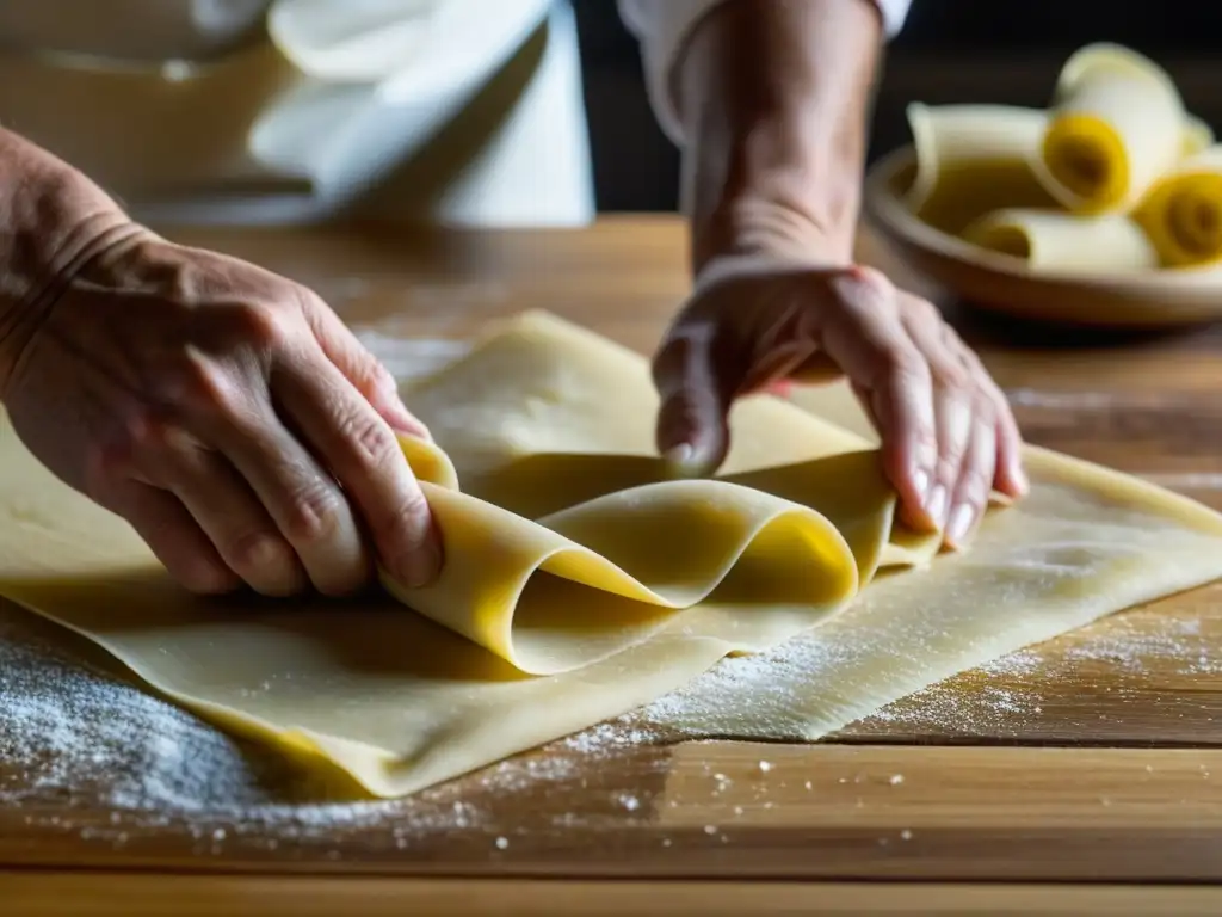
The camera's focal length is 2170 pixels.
Camera-to-folded pasta dough located at (1066, 241) range? No need to be exact. -> ~0.96 m
Give me the range from the camera to the spot at pixel (364, 634). No need to be exact. -> ~0.71 m
The spot at pixel (136, 626) is how far from the folded pasta dough located at (1066, 241)? No need to be exact. -> ~0.46 m
does the spot at pixel (819, 765) exceed 1.3 m in distance from the camera
Yes or no? -> no
Distance of the spot at pixel (136, 626) from camera < 1.3 m? Yes or no? -> yes
